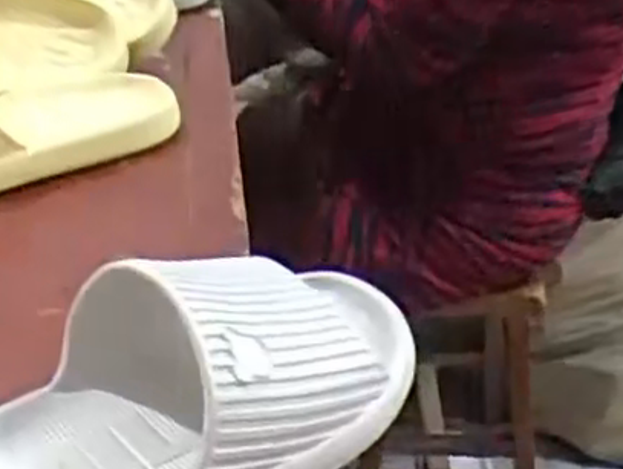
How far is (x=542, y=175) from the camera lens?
1.164 m

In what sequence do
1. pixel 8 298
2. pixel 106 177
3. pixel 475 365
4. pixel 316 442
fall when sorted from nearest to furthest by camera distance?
pixel 316 442 < pixel 8 298 < pixel 106 177 < pixel 475 365

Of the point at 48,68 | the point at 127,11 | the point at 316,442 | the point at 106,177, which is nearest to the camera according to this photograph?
the point at 316,442

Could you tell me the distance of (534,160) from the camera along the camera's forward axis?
3.745 feet

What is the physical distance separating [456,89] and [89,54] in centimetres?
42.5

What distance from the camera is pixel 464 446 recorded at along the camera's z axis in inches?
51.91

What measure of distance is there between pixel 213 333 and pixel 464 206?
714 millimetres

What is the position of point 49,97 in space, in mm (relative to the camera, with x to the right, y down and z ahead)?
(-173, -91, 659)

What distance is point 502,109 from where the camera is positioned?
1.047 meters

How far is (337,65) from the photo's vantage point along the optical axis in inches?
47.35

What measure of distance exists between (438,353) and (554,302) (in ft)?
0.619

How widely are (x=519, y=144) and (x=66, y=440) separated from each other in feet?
2.668

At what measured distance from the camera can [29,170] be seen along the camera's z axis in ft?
1.915

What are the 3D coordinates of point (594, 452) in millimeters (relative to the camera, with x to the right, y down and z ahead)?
(445, 345, 1590)

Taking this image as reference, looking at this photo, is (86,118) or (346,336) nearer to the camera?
(346,336)

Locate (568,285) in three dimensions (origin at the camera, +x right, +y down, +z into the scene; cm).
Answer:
(38.7, 8.1, 155.2)

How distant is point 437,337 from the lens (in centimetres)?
153.8

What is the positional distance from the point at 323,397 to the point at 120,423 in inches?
3.35

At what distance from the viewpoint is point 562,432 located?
5.187 feet

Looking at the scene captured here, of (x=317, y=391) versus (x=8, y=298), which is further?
(x=8, y=298)

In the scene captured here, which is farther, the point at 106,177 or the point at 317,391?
the point at 106,177

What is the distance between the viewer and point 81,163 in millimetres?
604

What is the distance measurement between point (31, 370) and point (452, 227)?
2.199 feet
